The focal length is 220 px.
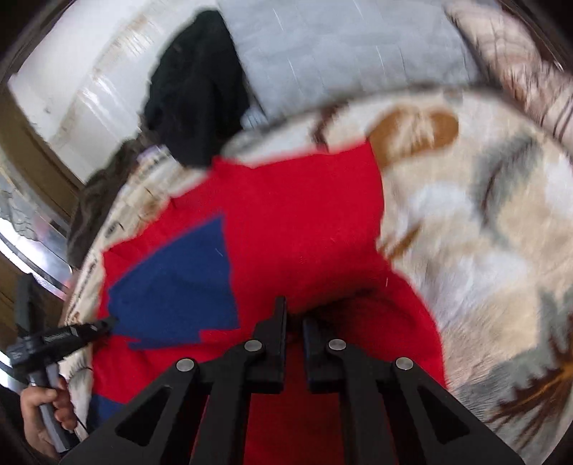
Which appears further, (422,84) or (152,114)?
(152,114)

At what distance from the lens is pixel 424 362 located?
0.087 metres

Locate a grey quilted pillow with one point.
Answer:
(340, 47)

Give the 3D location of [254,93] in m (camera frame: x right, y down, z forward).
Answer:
(-0.061, -0.252, 0.302)

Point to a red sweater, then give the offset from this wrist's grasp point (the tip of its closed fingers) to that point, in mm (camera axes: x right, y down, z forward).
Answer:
(304,214), offset (9, -57, 21)

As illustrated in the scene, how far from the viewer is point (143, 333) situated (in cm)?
16.1

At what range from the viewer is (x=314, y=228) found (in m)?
0.136

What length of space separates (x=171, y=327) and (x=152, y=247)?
6.62 inches

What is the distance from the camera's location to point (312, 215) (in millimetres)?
145

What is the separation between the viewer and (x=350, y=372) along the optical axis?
2.43 inches

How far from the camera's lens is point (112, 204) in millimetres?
513

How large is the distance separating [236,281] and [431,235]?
135mm

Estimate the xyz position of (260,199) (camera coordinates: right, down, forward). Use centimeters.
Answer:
(-2.6, -4.0, 19.0)

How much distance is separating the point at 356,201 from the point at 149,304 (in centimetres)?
20.0

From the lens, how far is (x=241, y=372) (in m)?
0.063

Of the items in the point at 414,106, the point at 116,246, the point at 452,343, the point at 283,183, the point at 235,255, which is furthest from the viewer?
the point at 116,246

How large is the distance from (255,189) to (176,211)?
15.1cm

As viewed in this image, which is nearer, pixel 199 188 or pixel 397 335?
pixel 397 335

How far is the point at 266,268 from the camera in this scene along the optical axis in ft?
0.451

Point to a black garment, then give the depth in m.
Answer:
(193, 89), 0.283 m
